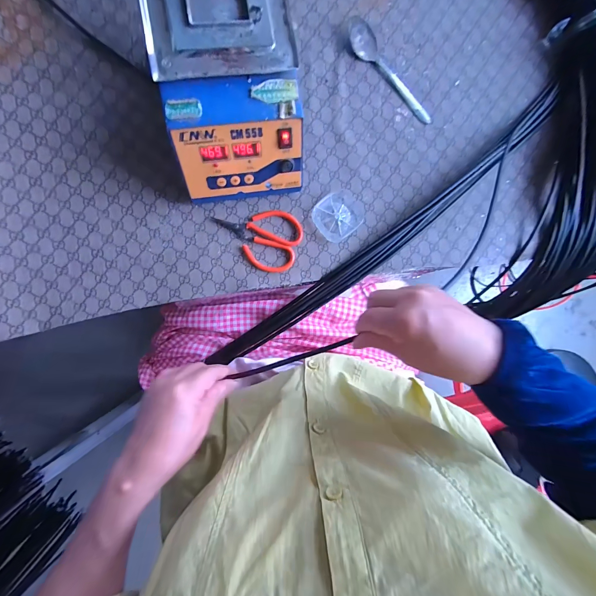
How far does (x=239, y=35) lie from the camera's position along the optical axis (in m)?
0.276

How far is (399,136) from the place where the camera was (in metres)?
0.396

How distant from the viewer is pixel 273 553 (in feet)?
0.636

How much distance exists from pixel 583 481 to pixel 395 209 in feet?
1.072

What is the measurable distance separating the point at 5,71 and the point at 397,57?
1.546 ft

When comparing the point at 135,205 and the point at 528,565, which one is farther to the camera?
the point at 135,205

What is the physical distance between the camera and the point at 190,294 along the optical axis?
37.2 centimetres

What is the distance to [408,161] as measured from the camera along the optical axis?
0.399 metres

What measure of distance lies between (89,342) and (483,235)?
1.319 m

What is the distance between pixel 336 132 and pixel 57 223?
36.7cm

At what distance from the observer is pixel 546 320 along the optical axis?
1023mm

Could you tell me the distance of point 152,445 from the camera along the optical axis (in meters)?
0.236

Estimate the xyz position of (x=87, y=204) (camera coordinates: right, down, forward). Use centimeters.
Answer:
(-25.7, -11.5, 35.6)

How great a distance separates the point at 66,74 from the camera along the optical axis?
13.53 inches

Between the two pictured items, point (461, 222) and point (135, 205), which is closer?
point (135, 205)

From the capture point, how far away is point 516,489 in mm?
208

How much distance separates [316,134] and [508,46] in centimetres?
28.3

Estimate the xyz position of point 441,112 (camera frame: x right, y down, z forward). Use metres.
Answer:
(0.193, -0.249, 0.397)

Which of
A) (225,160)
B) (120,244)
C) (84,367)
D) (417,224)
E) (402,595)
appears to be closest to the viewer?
(402,595)

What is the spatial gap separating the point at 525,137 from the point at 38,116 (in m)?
0.618

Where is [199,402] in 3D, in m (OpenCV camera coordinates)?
(-0.091, 0.096, 0.267)

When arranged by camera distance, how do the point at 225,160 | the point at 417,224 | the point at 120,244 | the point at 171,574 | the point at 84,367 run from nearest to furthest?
1. the point at 171,574
2. the point at 225,160
3. the point at 120,244
4. the point at 417,224
5. the point at 84,367
